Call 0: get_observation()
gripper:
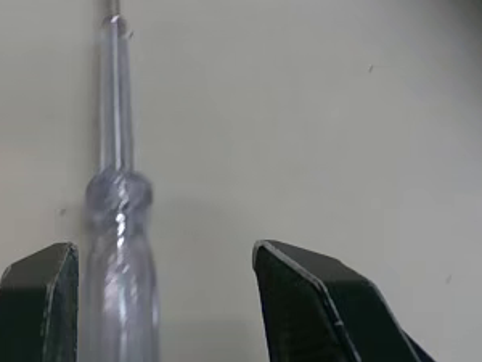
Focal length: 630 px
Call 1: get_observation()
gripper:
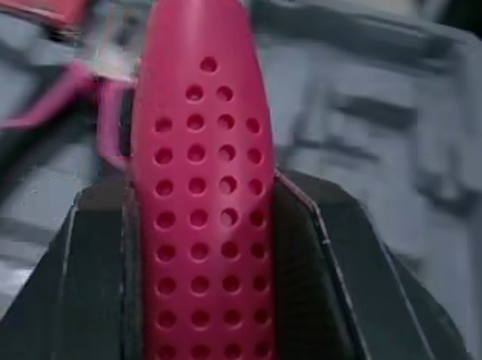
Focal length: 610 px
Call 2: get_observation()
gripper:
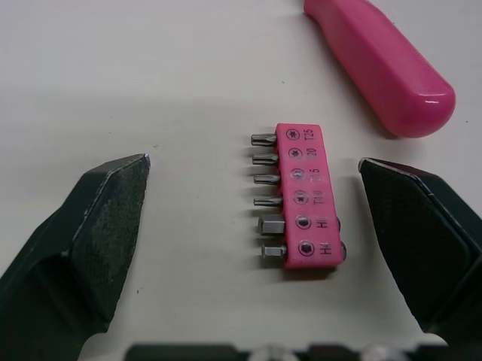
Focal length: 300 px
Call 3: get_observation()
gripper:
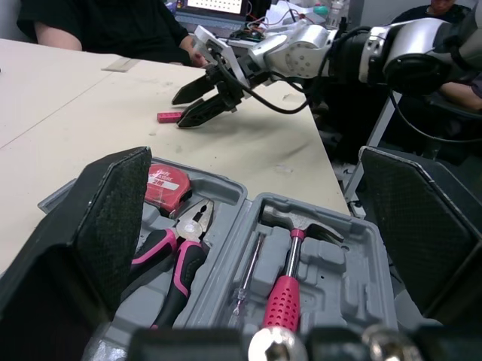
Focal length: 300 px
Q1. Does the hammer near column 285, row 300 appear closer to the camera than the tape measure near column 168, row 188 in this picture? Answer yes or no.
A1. Yes

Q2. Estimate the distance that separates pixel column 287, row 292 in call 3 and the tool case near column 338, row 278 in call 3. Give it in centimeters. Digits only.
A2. 5.3

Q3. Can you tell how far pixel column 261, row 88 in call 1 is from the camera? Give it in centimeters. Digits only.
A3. 9.3

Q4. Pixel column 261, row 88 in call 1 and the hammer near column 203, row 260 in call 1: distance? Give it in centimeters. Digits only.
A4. 2.9

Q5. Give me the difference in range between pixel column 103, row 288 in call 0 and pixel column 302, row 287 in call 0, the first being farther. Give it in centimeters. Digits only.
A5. 2.8

